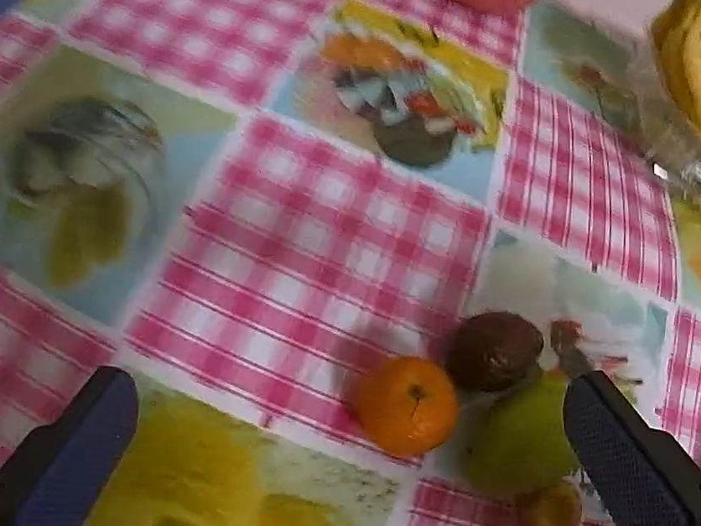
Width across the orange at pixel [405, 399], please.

Roughly 1.4 inches

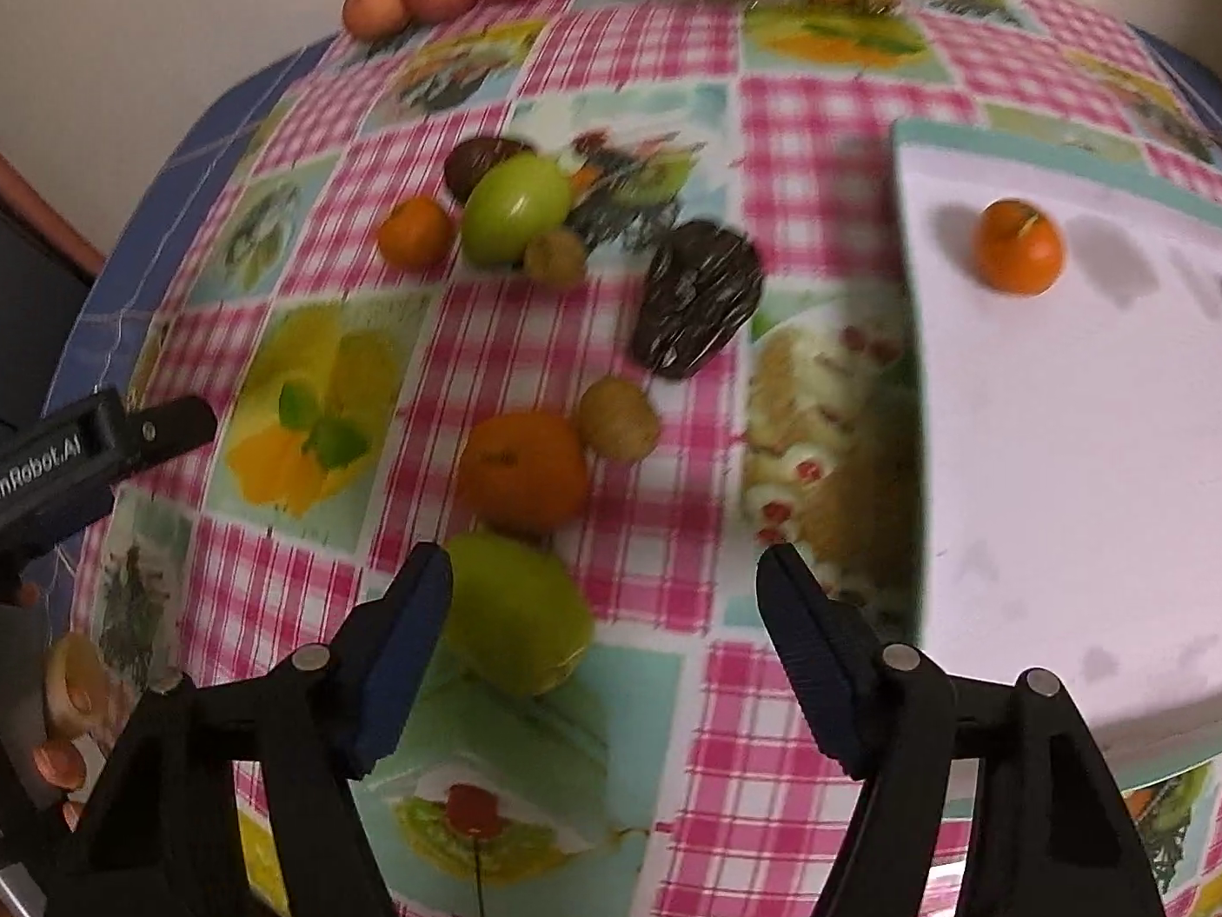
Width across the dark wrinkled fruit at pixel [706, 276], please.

Roughly 1.3 inches

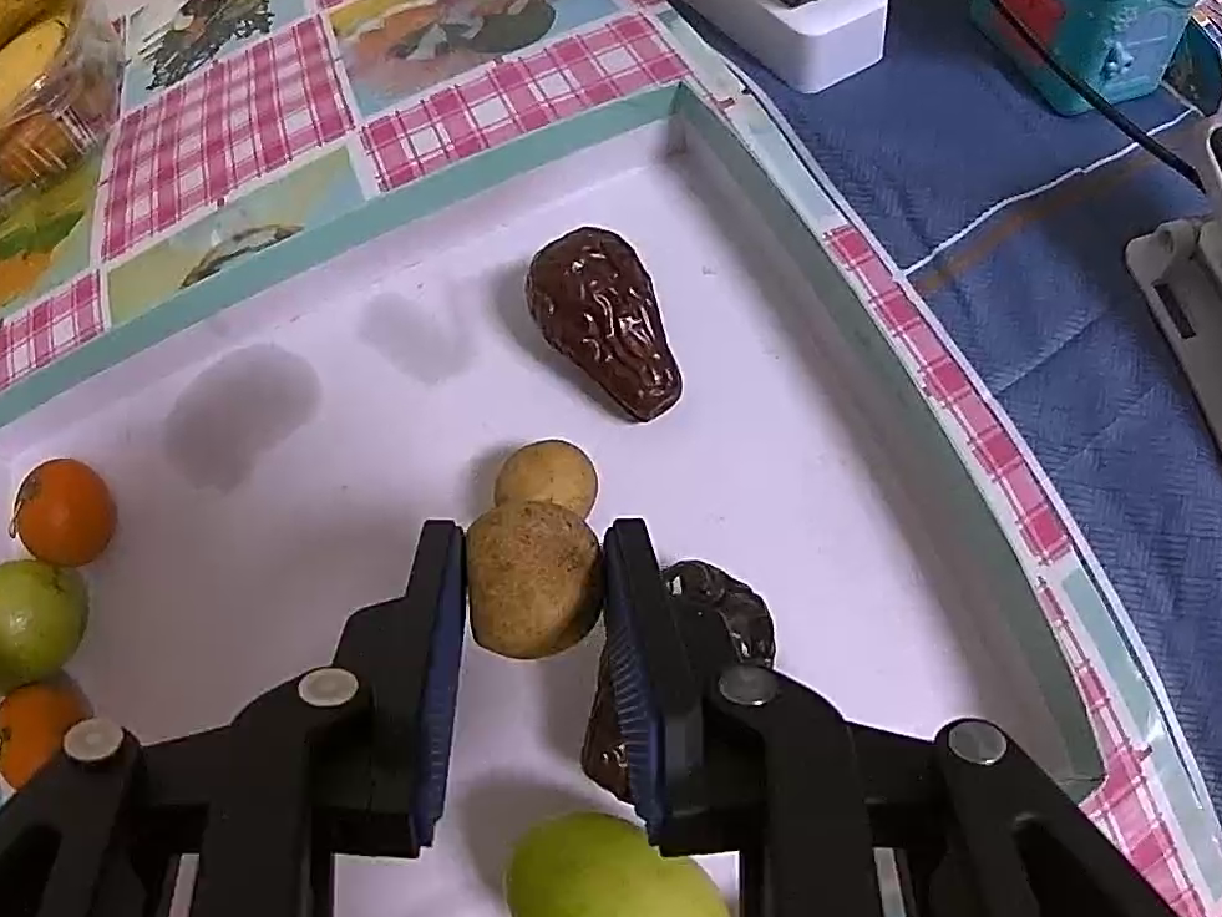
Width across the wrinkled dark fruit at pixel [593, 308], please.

Roughly 1.1 inches

